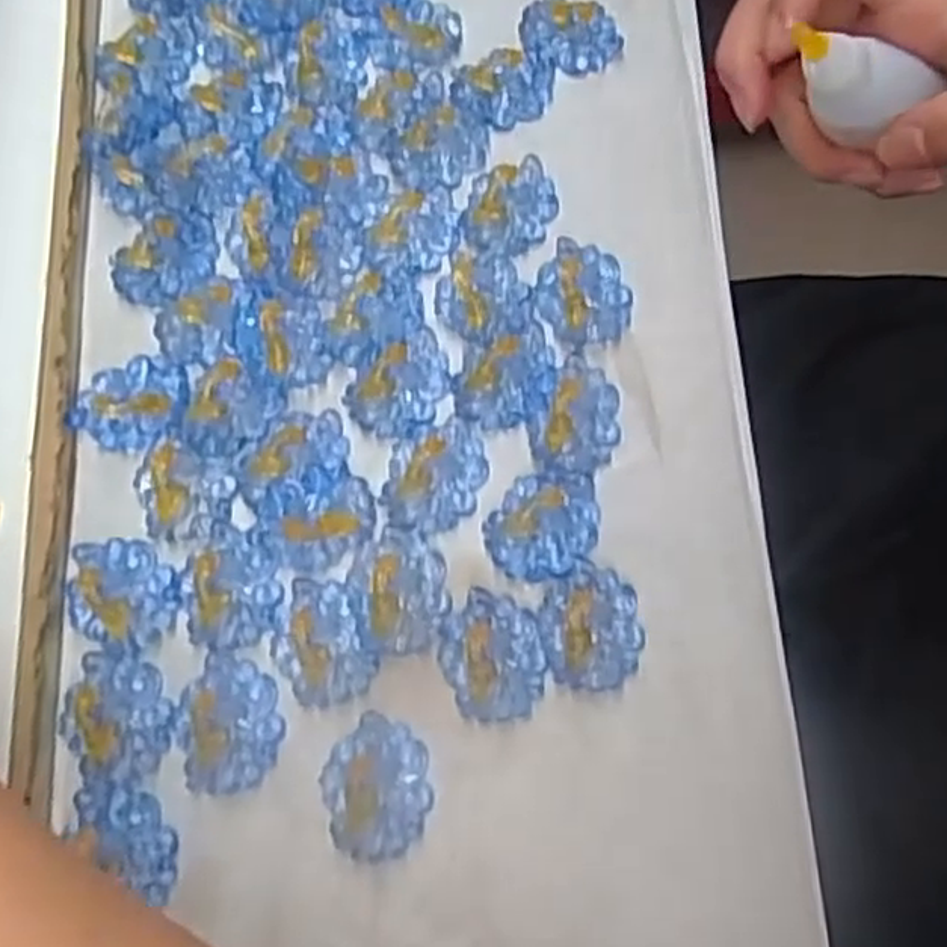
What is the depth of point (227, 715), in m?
0.301
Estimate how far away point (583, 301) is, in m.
0.339
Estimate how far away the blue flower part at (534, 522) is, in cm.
31.8
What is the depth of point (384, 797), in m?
0.293
